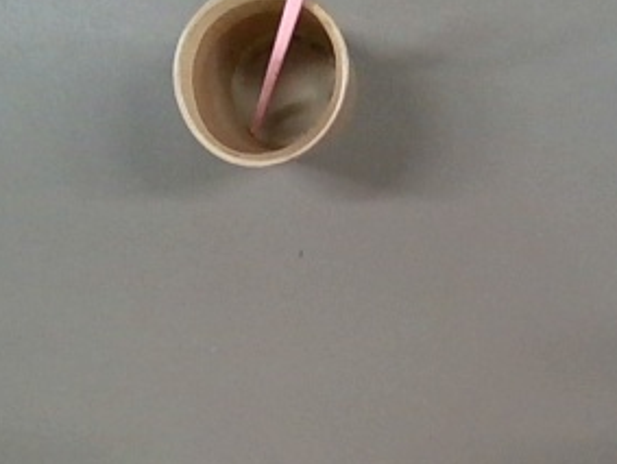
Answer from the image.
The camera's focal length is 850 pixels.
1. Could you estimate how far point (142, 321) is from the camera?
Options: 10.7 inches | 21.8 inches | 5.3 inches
21.8 inches
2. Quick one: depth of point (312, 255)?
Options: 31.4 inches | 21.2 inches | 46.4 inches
21.2 inches
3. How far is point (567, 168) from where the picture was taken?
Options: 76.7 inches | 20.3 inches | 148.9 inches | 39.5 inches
20.3 inches
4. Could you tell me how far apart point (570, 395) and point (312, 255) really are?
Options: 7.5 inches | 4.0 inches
7.5 inches
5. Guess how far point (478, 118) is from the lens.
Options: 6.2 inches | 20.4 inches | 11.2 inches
20.4 inches
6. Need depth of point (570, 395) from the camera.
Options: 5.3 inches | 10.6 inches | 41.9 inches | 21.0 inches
21.0 inches
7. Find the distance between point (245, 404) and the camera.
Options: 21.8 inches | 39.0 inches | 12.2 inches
21.8 inches
